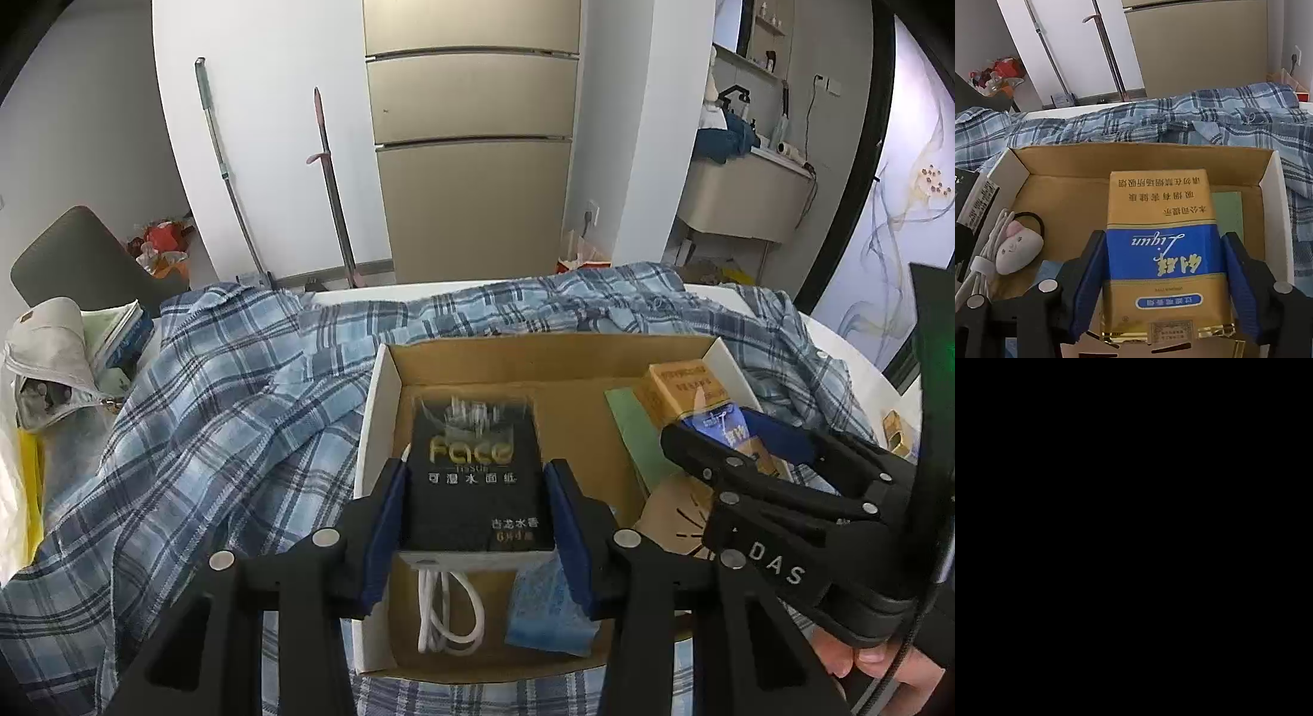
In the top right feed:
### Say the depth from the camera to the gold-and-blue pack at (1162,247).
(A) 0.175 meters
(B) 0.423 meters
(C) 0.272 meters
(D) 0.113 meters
(D) 0.113 meters

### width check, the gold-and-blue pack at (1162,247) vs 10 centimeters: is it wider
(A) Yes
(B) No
(B) No

